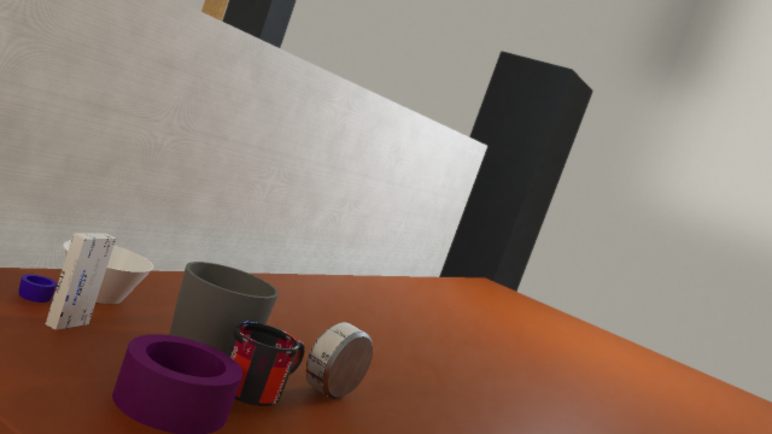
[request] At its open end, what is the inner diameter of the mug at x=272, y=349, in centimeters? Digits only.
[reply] 6.5
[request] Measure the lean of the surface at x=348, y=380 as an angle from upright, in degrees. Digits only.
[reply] 0
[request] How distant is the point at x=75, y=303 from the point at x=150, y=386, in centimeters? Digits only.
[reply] 19.8
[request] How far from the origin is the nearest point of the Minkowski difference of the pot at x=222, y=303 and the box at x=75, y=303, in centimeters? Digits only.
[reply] 8.0
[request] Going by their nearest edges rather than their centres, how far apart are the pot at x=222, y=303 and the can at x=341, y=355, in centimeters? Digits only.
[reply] 6.2
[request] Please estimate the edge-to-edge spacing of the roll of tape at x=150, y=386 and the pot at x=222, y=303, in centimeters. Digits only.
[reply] 6.2
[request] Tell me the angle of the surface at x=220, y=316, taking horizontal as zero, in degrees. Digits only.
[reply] 86
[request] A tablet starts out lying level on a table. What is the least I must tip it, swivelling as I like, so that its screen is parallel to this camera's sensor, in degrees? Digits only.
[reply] 84
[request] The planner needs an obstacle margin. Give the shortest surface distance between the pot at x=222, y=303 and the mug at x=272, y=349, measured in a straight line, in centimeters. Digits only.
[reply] 0.8
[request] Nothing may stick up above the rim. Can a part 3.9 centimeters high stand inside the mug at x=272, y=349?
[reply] yes
